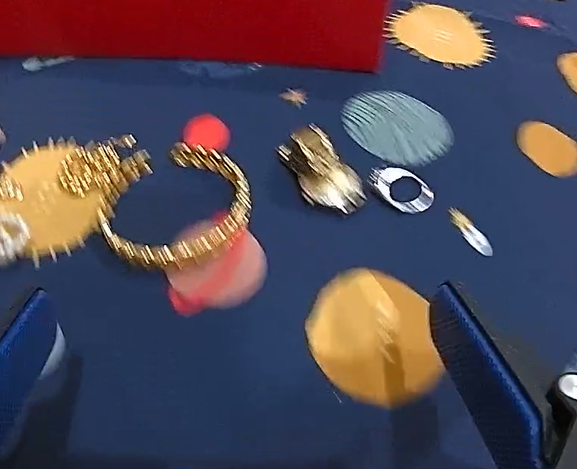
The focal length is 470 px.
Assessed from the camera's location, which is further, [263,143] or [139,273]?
[263,143]

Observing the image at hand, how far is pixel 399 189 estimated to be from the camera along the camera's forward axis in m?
0.191

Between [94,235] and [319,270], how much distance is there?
8.7cm

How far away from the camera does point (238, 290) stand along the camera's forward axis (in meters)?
0.164

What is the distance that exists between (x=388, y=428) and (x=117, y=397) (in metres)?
0.084

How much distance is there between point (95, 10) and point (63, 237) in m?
0.125

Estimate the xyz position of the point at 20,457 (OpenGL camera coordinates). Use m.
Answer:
(-0.082, -0.075, -0.122)

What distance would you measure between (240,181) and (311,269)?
47 millimetres

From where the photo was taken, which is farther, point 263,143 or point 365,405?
point 263,143

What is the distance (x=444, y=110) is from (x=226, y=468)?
0.606 ft

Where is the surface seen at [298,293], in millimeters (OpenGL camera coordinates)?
(4, -21, -164)

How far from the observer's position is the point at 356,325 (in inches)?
6.18

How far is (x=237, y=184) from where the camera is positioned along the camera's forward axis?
189 millimetres

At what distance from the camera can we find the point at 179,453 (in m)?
0.130

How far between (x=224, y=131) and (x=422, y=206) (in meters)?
0.092

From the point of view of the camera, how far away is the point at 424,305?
16.1 cm

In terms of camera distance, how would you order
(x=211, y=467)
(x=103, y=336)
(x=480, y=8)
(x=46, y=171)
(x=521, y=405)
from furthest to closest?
(x=480, y=8)
(x=46, y=171)
(x=103, y=336)
(x=211, y=467)
(x=521, y=405)

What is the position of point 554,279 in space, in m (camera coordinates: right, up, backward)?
(0.105, -0.021, -0.166)

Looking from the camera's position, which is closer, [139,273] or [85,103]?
[139,273]

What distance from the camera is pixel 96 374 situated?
0.142 meters

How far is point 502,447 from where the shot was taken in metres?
0.080

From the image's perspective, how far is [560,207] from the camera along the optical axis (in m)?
0.187

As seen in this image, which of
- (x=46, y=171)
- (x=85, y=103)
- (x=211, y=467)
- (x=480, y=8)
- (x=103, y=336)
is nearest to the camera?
(x=211, y=467)
